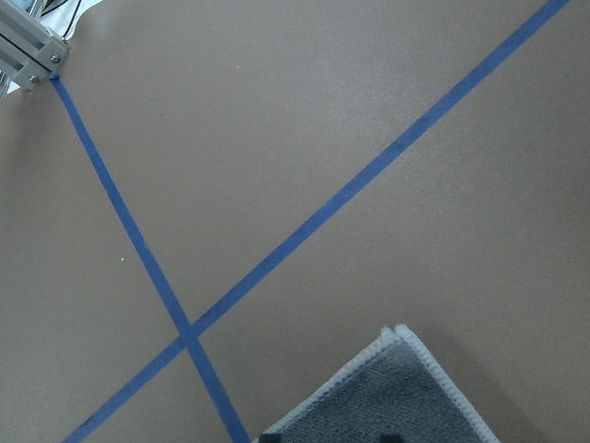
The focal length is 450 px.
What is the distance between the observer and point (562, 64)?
0.847ft

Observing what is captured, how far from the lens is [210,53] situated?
39.6cm

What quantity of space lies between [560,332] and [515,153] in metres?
0.099

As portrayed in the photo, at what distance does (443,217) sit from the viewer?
255mm

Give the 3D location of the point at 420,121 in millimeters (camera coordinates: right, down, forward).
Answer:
(80, -63, 283)

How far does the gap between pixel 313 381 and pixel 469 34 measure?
239 millimetres

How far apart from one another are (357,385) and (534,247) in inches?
4.54

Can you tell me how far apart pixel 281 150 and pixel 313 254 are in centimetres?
8.6

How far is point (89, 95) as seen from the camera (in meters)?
0.452

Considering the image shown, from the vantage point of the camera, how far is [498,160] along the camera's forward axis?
0.253m

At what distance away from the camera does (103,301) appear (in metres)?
0.340

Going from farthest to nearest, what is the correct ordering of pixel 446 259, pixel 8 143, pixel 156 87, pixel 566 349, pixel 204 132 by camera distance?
pixel 8 143 → pixel 156 87 → pixel 204 132 → pixel 446 259 → pixel 566 349

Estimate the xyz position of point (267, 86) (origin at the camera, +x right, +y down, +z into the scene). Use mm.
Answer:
(-21, -106, 351)

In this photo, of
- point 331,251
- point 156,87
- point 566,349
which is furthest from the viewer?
point 156,87

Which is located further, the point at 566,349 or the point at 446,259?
the point at 446,259

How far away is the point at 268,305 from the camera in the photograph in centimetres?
28.0

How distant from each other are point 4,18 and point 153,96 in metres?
0.184

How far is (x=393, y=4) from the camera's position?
1.078ft

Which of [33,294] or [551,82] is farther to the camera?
[33,294]

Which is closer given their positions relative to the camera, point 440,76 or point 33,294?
point 440,76

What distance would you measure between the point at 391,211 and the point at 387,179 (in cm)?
2.2

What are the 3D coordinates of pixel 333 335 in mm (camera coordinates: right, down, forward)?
(22, 65, 255)

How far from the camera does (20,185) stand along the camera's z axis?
0.444m
